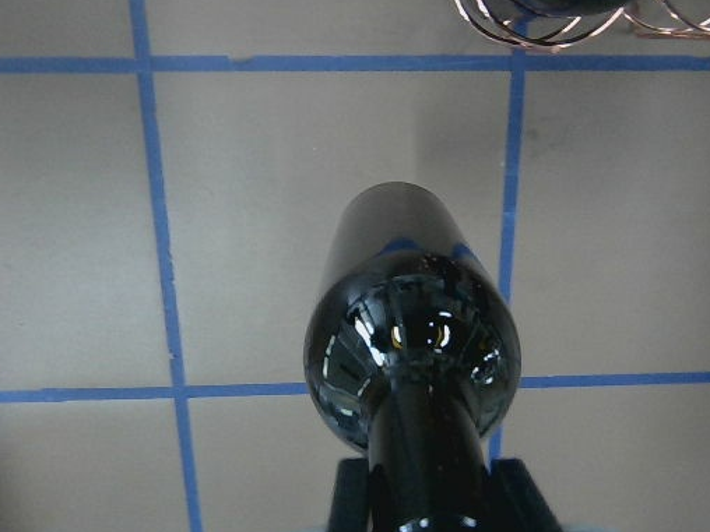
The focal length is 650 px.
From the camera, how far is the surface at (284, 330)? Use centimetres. about 48.4 cm
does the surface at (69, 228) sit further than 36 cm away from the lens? yes
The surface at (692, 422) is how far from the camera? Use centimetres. about 51.3 cm
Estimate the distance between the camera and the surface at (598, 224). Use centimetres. about 45.8 cm
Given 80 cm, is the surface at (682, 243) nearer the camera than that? yes
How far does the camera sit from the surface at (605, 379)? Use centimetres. about 49.9 cm
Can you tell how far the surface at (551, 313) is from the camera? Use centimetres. about 48.1 cm
